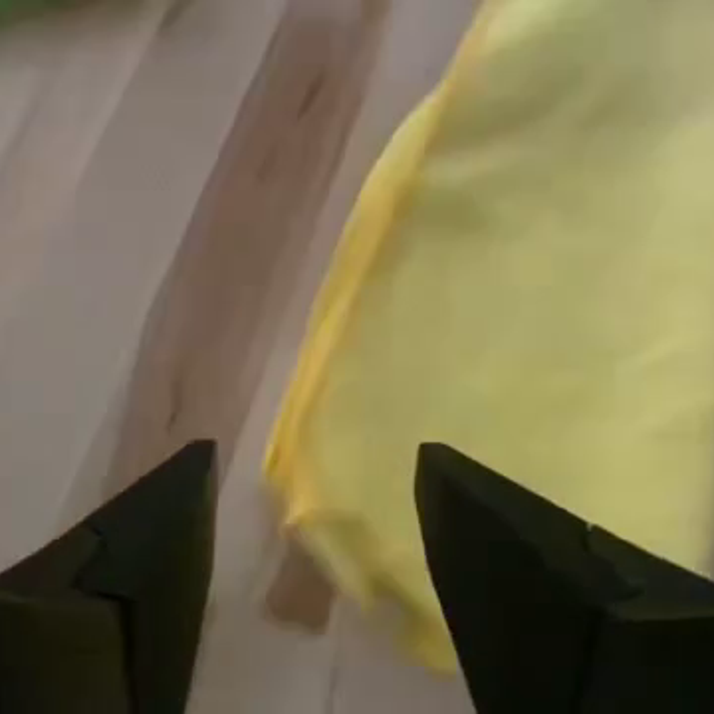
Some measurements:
fingertips → the towel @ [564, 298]:
172 millimetres
